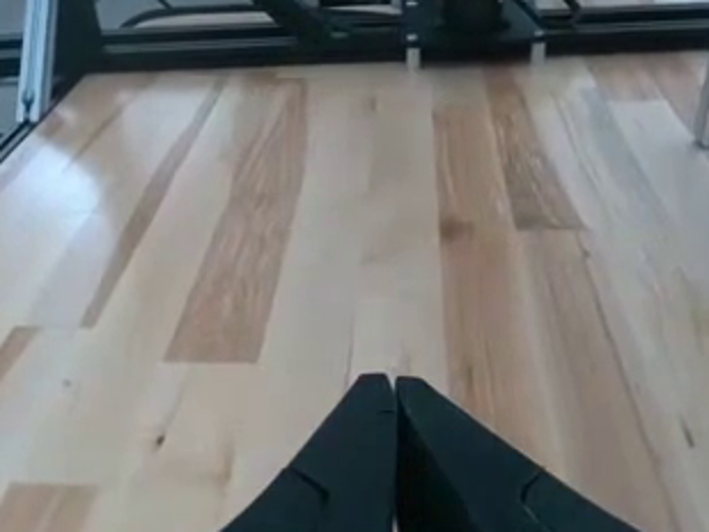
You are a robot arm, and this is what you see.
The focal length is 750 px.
If you stretched a string from the spot at pixel (10, 67) straight to the spot at pixel (28, 157), how long would it be?
a) 42.7cm
b) 19.9cm
c) 9.2cm
b) 19.9cm
I'd like the distance from the camera to the spot at pixel (51, 294).
a) 40.0cm
b) 20.1cm
c) 28.4cm
a) 40.0cm
Let me check the distance from the spot at pixel (51, 294) to the spot at pixel (69, 53).
a) 10.9cm
b) 35.5cm
c) 19.6cm
d) 6.0cm
b) 35.5cm
Which one is more distant from the lens: the spot at pixel (379, 207) or the spot at pixel (10, 67)?
a) the spot at pixel (10, 67)
b) the spot at pixel (379, 207)
a) the spot at pixel (10, 67)
